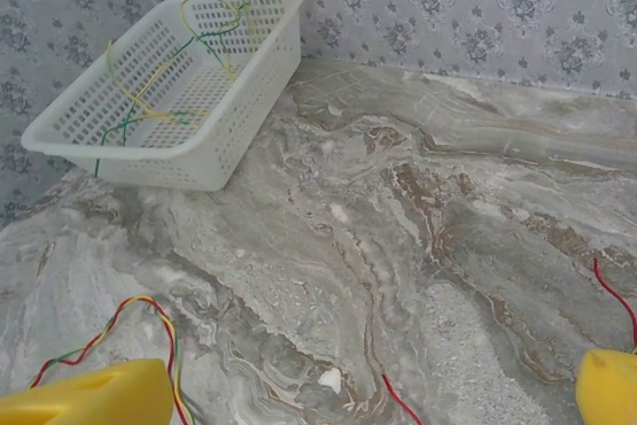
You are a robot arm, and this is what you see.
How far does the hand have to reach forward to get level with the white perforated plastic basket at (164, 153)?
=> 35.9 cm
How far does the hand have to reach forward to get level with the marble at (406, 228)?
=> 33.2 cm
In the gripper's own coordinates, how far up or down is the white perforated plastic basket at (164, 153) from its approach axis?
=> down 7.1 cm
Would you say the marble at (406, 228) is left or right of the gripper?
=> right
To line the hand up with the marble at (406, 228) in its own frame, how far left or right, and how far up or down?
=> right 3.9 cm / down 14.2 cm
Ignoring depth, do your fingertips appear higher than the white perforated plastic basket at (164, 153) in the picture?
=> no
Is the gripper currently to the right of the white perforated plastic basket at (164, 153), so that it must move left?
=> yes
